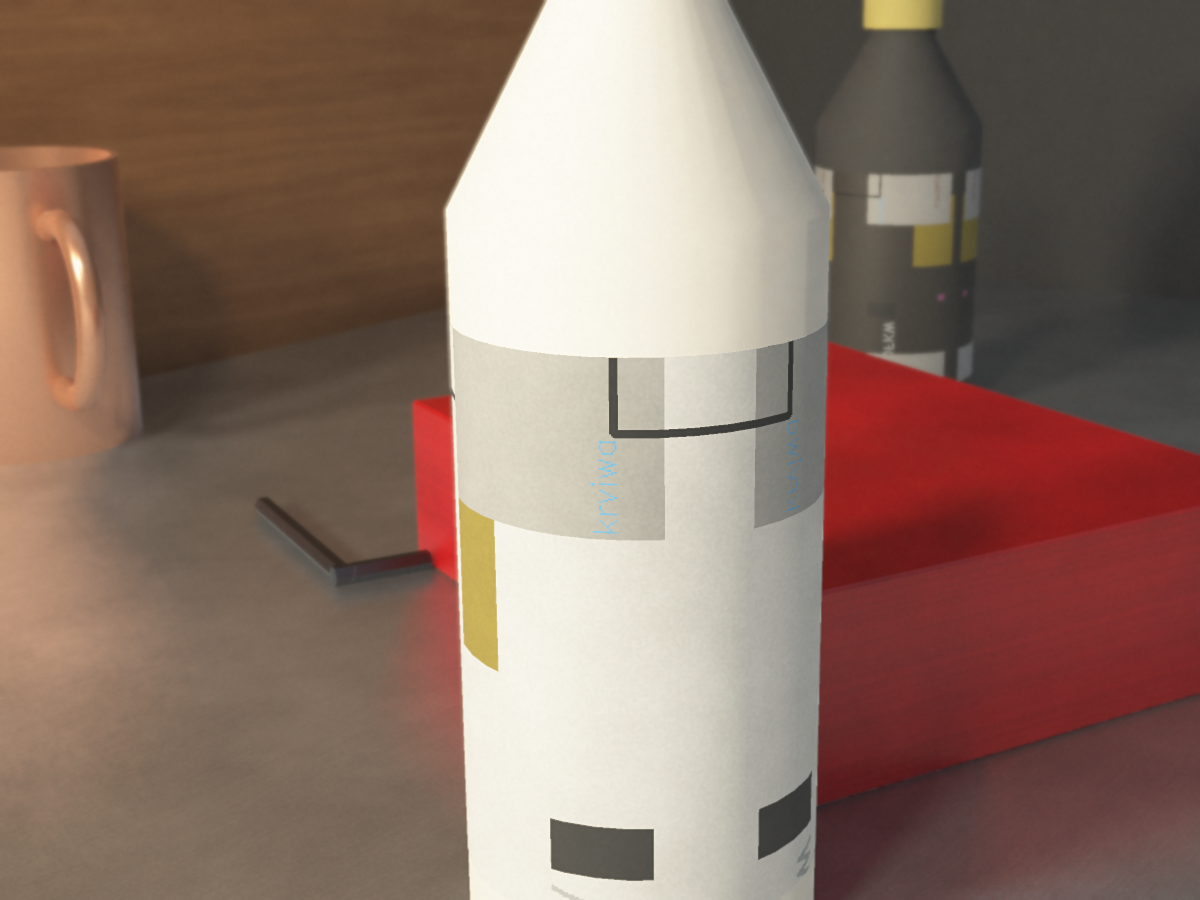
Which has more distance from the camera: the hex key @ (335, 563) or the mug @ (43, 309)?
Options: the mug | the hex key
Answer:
the mug
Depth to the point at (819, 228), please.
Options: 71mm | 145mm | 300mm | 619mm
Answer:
300mm
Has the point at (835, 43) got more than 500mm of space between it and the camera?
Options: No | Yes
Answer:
Yes
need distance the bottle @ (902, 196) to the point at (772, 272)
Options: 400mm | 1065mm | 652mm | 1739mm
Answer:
400mm
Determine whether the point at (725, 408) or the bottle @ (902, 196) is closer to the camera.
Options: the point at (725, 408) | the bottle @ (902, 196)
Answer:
the point at (725, 408)
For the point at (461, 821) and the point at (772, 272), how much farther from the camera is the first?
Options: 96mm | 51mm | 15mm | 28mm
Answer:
96mm
